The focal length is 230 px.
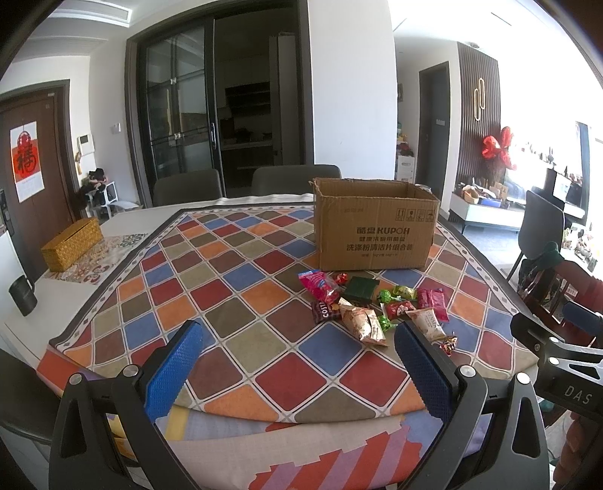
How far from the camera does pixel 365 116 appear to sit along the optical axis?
4.367 feet

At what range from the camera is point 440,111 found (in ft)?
7.576

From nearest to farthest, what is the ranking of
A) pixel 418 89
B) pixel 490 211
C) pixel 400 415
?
1. pixel 400 415
2. pixel 490 211
3. pixel 418 89

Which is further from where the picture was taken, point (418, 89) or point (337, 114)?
point (418, 89)

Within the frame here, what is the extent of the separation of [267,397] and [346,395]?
9.3cm

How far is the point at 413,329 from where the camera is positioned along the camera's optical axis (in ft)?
0.295

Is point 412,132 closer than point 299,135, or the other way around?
point 299,135

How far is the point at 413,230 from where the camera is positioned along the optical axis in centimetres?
38.9

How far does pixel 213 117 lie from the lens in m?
1.444

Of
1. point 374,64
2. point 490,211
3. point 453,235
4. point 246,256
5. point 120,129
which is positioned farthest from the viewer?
point 490,211

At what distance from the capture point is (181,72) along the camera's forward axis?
1.230m

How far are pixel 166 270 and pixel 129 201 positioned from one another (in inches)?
72.77

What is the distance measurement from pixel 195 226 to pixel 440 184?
127.51 inches

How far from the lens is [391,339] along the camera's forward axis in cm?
30.0

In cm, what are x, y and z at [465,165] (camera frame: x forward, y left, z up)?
(204.4, -194.4, 106.0)

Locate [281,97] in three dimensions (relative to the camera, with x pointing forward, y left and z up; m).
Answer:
(1.458, 0.130, 1.200)

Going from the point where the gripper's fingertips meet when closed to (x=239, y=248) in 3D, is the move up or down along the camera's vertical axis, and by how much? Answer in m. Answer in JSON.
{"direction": "up", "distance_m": 0.054}

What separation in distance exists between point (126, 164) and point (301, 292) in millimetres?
2095

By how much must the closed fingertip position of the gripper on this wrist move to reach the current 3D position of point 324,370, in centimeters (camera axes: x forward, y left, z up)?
(13.8, -3.3, -11.0)

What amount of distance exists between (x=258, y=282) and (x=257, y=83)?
3.602m

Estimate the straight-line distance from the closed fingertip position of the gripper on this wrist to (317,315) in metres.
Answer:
0.227

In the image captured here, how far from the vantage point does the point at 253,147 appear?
10.531ft

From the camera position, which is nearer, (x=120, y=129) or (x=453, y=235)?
(x=453, y=235)

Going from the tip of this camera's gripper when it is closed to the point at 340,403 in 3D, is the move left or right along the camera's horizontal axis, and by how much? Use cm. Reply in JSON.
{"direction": "right", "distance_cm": 4.7}

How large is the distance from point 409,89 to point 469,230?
2557 mm

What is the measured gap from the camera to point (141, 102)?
1.312m

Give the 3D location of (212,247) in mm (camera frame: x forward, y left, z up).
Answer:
(555, 216, 21)
